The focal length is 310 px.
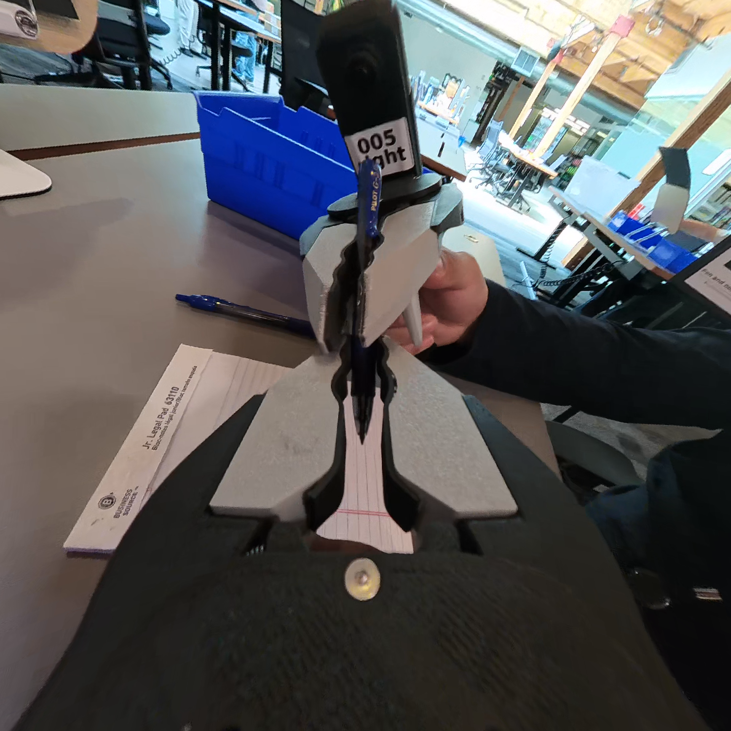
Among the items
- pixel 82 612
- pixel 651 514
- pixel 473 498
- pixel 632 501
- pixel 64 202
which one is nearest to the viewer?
pixel 473 498

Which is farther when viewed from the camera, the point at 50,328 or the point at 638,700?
the point at 50,328

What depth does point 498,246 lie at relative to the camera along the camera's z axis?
362.5 cm

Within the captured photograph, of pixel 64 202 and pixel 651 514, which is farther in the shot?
pixel 651 514

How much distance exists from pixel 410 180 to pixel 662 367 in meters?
0.290

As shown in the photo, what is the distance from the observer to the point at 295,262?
0.351m

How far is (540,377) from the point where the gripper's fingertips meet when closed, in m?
0.236

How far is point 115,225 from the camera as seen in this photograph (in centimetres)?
28.5

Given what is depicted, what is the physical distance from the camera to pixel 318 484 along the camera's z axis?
0.226 feet

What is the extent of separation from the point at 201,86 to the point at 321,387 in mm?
5262

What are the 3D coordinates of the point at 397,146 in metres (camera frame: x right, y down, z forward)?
(0.020, -0.137, 0.192)

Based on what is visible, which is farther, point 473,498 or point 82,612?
point 82,612

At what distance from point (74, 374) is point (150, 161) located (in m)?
0.359

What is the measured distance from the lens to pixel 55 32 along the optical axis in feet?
0.750

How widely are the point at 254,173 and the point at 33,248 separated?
0.210 metres

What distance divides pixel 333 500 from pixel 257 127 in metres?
0.372

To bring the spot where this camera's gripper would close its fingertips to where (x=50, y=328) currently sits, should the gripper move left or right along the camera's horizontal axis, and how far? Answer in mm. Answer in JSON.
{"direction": "left", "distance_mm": 199}

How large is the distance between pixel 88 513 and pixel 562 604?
0.602 ft

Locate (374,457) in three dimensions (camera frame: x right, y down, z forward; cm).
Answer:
(0.7, 6.4, 21.4)

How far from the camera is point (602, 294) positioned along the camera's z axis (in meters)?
2.184

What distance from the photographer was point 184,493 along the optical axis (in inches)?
2.63

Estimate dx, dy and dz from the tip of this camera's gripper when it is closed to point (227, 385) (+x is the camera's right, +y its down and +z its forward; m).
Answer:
(-0.094, 0.028, 0.057)

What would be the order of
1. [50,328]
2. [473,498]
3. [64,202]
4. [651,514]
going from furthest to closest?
1. [651,514]
2. [64,202]
3. [50,328]
4. [473,498]

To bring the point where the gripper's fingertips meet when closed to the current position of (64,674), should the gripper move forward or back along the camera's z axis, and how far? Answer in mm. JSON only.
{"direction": "back", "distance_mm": 109}

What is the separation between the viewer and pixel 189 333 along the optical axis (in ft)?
0.755

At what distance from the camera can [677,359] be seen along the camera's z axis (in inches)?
11.13

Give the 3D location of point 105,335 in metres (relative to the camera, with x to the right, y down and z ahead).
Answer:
(-0.173, -0.020, 0.204)
